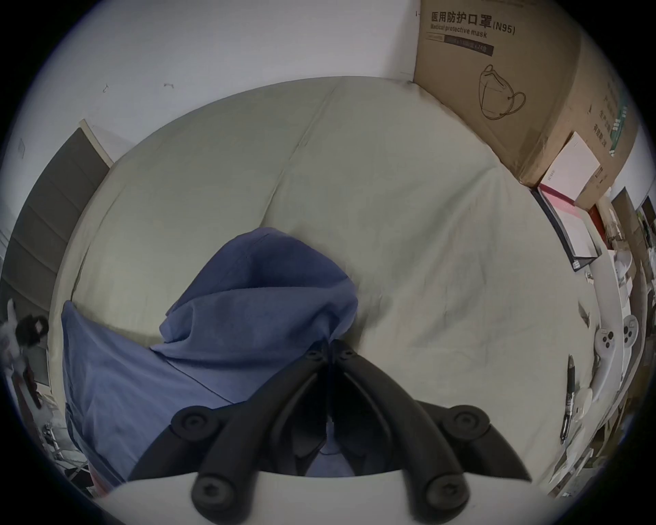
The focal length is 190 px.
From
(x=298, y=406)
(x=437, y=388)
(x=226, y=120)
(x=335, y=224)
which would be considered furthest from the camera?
(x=226, y=120)

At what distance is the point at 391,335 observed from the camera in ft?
0.42

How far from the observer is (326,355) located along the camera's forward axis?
0.294ft

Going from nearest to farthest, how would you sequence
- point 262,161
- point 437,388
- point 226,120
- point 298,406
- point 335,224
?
1. point 298,406
2. point 437,388
3. point 335,224
4. point 262,161
5. point 226,120

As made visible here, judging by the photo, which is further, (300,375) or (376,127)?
(376,127)

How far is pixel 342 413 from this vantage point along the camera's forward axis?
7.8 centimetres

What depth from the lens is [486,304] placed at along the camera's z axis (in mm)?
132

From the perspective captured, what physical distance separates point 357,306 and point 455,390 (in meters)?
0.11

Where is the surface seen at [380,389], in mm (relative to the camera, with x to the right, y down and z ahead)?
(20, 48, 62)

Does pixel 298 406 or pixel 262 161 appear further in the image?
pixel 262 161

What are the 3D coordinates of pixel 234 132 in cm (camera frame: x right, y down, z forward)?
(-17.8, -24.7, 28.7)

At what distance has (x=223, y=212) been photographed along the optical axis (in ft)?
0.63

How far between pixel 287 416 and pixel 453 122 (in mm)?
508

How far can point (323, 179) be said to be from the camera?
0.20 m

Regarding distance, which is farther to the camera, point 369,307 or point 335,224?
point 335,224

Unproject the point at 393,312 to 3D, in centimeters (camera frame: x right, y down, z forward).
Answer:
(4.9, 3.7, 13.6)

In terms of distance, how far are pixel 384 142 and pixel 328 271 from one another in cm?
21.3

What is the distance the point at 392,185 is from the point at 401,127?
0.544ft

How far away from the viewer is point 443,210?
17.5cm

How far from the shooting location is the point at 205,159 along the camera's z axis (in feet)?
0.83

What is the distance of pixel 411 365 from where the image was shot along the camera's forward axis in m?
0.12

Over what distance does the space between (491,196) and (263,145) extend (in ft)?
1.08

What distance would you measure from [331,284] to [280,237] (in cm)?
5.6
